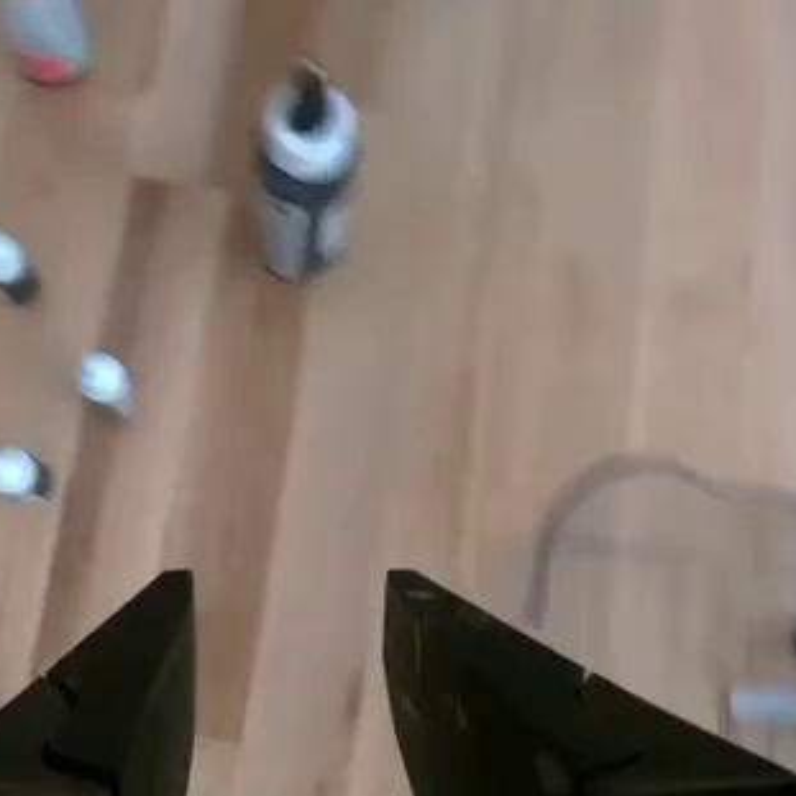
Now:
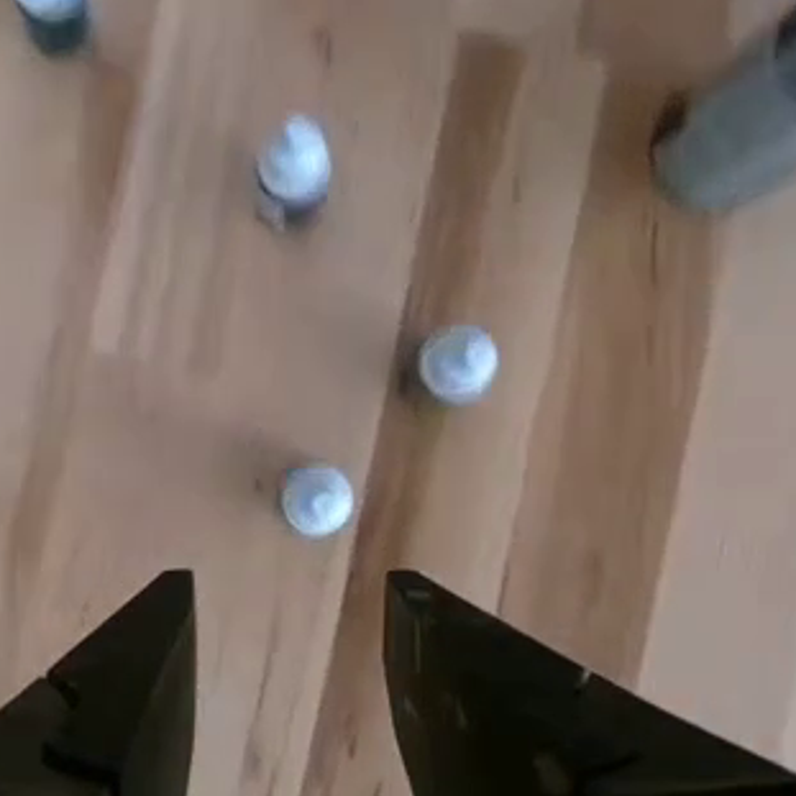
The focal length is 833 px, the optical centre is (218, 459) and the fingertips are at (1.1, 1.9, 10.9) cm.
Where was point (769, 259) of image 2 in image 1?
[340, 310]
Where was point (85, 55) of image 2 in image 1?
out of view
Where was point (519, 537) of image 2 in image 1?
[177, 504]
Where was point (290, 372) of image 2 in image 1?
[19, 398]
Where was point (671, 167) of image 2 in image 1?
[269, 254]
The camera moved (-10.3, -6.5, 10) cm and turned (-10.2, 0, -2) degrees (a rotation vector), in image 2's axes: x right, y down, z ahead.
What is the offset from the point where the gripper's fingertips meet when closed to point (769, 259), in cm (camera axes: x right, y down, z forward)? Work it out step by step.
Match in image 1: (340, 310)
Lens distortion: small
Without the rotation = (340, 310) rotated by (10.2, 0, 2) degrees = (354, 155)
Disparity in x = 354 − 769 = -415 px
Pixels from centre = 354 − 218 = 136 px
Depth = (focal length × move right − pixels from centre × move ahead) / disparity = (833 × (-10.3) − 136 × 10) / (-415) = (-8579.9 − 1360) / (-415) = -9939.9 / (-415) = 24.0 cm
Right of the camera ≈ 16.1 cm
Down from the camera ≈ -5.8 cm
Offset = (right, down, depth) − fingertips = (16.1, -5.8, 24.0) − (1.1, 1.9, 10.9) = (15.0, -7.7, 13.1) cm
If I closed now, would that point be between the fingertips? no
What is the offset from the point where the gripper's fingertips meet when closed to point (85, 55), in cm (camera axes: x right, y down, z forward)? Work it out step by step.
Match in image 1: out of view, so can't triangulate
Depth ≈ 24.4 cm
Right of the camera ≈ -3.9 cm
Down from the camera ≈ -12.0 cm
Offset = (right, down, depth) − fingertips = (-3.9, -12.0, 24.4) − (1.1, 1.9, 10.9) = (-5.0, -13.9, 13.5) cm
If I closed now, would that point be between the fingertips? no
